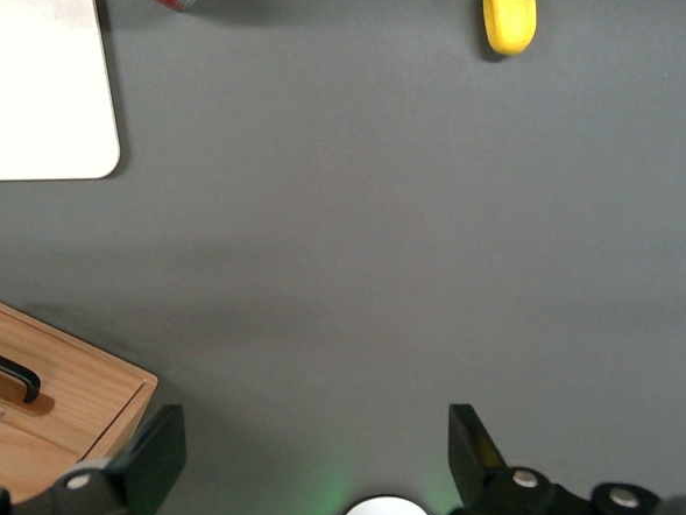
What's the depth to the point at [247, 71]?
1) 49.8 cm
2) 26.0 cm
1)
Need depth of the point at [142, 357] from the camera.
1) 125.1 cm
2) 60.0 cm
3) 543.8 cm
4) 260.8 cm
2)
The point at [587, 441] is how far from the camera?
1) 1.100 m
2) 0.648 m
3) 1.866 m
2)
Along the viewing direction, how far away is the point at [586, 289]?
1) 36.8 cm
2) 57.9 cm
2)
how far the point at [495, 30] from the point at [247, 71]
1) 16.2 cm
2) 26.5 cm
2)
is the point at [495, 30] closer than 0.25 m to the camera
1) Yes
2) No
2)
